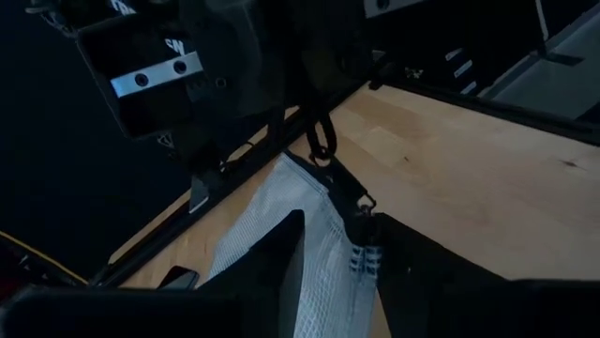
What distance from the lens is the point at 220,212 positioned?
22.81 inches

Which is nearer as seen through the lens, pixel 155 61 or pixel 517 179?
pixel 155 61

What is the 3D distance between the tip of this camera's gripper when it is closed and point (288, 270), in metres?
0.044

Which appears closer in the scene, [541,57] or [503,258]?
[503,258]

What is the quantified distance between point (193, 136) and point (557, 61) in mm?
1841

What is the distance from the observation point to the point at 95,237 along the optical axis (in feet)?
4.351

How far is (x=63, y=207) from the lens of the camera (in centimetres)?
124.1

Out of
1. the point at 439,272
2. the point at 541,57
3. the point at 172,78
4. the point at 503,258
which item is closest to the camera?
the point at 439,272

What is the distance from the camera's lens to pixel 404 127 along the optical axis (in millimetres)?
420

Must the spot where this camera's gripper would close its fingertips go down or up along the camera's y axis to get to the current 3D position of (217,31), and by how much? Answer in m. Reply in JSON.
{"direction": "up", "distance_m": 0.076}

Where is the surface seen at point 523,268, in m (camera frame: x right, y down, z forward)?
(0.161, 0.070, 0.219)

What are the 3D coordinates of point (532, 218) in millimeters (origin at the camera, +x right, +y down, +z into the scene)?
(183, 37, 238)

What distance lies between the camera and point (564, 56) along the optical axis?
150.8cm

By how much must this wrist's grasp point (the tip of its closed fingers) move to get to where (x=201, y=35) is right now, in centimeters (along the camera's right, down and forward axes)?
(-5.2, -7.6, 1.6)

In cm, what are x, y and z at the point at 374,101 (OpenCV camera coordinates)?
(12.5, -12.0, 52.3)

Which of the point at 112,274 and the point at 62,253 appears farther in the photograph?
the point at 62,253

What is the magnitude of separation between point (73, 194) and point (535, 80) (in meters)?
2.200

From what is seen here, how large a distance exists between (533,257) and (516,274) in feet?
0.060

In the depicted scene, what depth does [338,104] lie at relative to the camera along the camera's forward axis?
600mm

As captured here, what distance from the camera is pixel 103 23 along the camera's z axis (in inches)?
5.61

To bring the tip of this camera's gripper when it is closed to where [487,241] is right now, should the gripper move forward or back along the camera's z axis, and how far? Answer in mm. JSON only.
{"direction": "forward", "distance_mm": 137}

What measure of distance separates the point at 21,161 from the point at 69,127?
0.763 feet

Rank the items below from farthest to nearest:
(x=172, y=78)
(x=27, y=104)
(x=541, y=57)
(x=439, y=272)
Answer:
(x=541, y=57) → (x=27, y=104) → (x=172, y=78) → (x=439, y=272)

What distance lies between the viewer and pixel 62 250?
1321mm

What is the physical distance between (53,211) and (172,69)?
4.819 ft

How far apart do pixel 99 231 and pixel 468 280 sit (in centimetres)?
158.0

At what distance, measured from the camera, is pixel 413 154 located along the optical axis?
0.371 m
